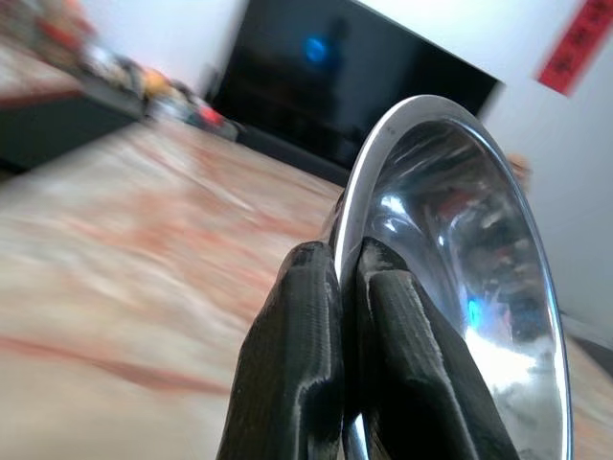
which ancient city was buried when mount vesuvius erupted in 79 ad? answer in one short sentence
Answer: pompeii was buried by the eruption.
Which of the bowl at (460, 287) or point (401, 168) is the shorter distance from the camera?
Answer: Point (401, 168)
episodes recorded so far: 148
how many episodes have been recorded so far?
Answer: 148 episodes
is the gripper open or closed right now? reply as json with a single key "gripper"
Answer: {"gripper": "closed"}
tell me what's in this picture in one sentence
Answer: black gripper fingers are pinching the rim of a shiny metal bowl over a marbled tabletop, with a large dark screen and a red strip on the wall blurred behind.
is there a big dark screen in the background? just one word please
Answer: yes
